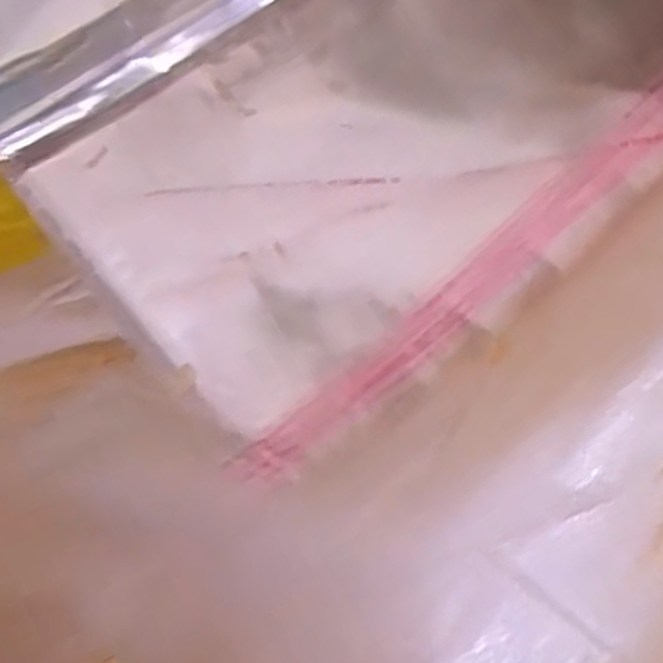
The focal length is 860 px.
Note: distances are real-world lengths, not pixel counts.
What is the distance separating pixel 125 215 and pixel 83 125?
2.12 inches

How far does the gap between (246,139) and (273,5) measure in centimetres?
6.1

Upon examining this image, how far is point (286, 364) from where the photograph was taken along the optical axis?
0.324 m

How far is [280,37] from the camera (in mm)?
364

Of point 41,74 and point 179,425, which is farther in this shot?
point 41,74

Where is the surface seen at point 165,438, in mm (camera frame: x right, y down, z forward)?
(-57, 36, 318)

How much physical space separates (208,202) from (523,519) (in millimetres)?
161

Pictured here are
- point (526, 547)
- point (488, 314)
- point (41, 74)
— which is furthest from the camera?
point (41, 74)

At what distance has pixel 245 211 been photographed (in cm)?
33.4

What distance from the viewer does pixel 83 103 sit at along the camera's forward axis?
1.176 ft

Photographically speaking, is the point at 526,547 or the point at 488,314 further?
the point at 488,314

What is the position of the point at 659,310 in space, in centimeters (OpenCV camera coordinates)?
(11.9, -0.8, 30.5)

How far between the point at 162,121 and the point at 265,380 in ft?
0.396

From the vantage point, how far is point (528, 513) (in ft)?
0.959

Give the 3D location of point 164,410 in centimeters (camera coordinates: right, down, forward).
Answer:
(-5.9, 2.7, 32.3)

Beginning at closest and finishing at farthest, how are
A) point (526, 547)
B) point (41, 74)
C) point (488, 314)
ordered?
1. point (526, 547)
2. point (488, 314)
3. point (41, 74)

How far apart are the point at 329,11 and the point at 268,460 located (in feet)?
0.635

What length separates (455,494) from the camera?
294 mm

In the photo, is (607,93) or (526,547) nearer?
(526,547)

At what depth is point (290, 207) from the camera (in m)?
0.335

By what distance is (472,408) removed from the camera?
0.309 metres

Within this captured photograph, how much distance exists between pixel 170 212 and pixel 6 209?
0.273 feet

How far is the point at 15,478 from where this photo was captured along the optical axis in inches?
12.78
